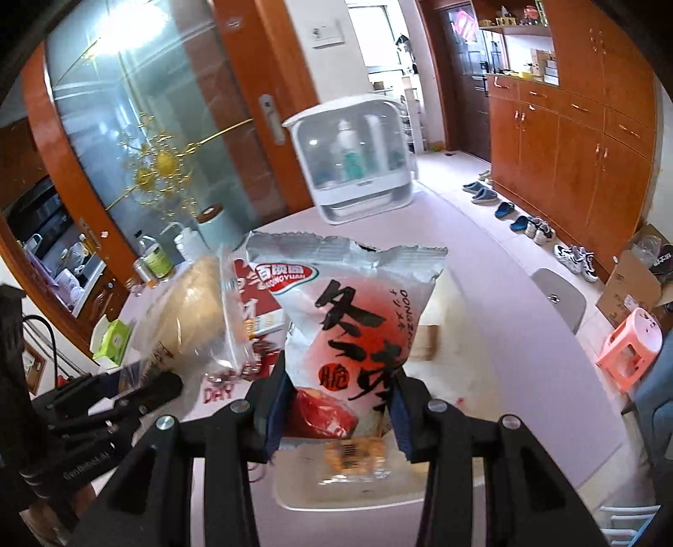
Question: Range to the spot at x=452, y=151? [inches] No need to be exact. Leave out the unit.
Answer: 105

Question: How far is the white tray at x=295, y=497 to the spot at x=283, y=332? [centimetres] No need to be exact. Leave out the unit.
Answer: 29

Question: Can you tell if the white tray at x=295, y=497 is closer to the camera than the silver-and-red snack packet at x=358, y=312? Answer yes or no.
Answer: No.

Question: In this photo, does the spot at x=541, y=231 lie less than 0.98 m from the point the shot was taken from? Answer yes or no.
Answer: No.

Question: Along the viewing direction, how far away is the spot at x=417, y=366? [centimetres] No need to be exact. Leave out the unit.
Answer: 35

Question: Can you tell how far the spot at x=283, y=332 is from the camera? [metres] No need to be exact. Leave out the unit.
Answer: 0.45

